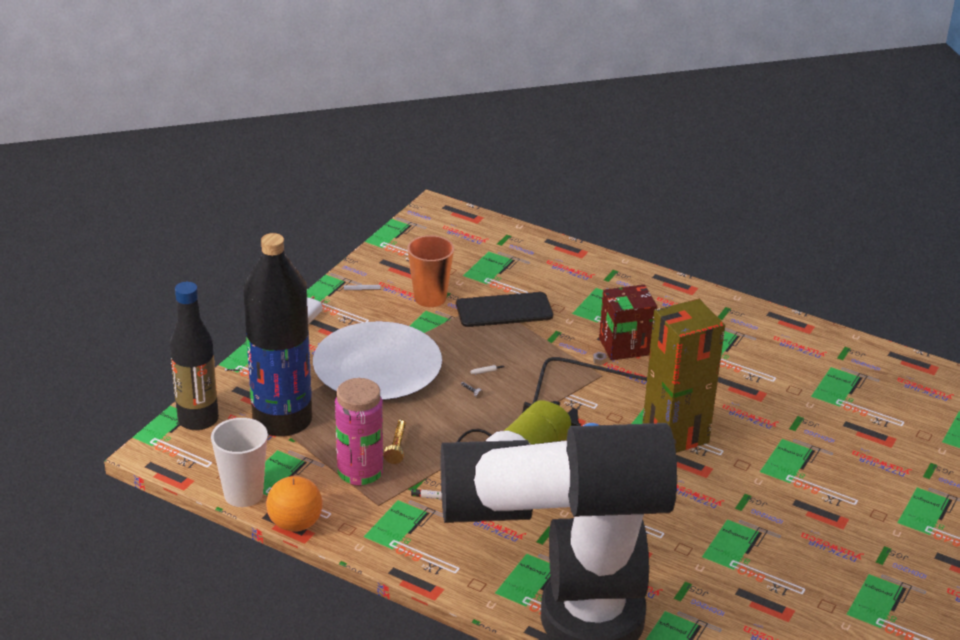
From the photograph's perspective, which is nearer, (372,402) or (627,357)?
(372,402)

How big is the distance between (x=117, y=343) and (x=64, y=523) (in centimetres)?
65.1

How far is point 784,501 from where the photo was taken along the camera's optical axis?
234.1 centimetres

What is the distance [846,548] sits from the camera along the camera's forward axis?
7.437ft

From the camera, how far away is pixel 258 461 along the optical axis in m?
2.26

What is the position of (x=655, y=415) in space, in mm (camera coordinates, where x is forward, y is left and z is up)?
(2413, -253, -137)

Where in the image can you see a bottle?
(278, 342)

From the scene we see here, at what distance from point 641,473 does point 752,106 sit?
3536 mm

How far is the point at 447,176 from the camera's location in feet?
15.84

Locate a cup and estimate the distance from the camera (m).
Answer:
(430,269), 2.646 m

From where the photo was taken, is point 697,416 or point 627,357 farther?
point 627,357

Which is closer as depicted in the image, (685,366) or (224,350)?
(685,366)

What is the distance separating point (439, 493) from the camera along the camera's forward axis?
232.1 cm

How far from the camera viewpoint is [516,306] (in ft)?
8.82

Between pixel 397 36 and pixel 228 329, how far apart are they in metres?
1.29

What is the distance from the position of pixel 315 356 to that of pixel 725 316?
666mm

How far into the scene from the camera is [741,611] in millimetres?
2166

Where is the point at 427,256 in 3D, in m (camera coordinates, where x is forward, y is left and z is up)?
(2.709, 0.085, 0.103)

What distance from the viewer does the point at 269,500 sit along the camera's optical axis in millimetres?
2241
